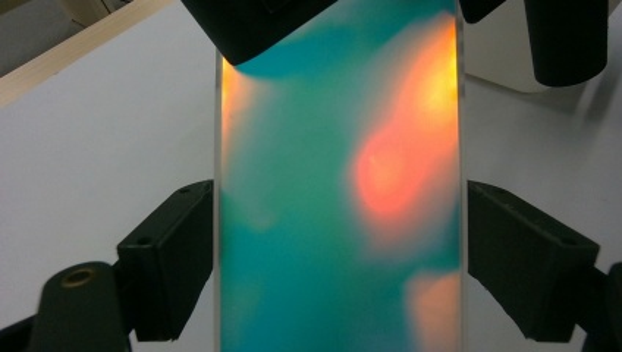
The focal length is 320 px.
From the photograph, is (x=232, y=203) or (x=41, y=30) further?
(x=41, y=30)

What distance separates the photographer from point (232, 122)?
80 mm

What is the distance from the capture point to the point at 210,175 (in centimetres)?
22.7

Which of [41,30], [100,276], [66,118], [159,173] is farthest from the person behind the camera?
[41,30]

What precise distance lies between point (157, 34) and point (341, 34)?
332 mm

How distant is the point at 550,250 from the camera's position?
6.2 centimetres

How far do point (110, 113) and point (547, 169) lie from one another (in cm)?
34.0

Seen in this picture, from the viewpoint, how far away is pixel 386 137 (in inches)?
3.07

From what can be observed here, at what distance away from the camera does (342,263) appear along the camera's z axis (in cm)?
7.6

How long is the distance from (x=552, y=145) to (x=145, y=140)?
30.0 centimetres

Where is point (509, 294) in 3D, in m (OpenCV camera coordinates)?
(0.045, 0.027, 0.070)

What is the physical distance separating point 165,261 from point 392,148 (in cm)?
5.7

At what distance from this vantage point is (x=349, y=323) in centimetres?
7.6

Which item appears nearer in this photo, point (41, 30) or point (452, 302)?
point (452, 302)

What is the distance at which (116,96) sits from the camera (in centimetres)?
28.6

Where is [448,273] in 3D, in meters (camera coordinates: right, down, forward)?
(0.034, 0.024, 0.077)

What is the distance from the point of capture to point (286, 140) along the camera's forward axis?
0.079m

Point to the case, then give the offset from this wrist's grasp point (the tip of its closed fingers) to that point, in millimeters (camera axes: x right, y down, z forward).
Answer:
(338, 191), offset (-4, -3, -35)
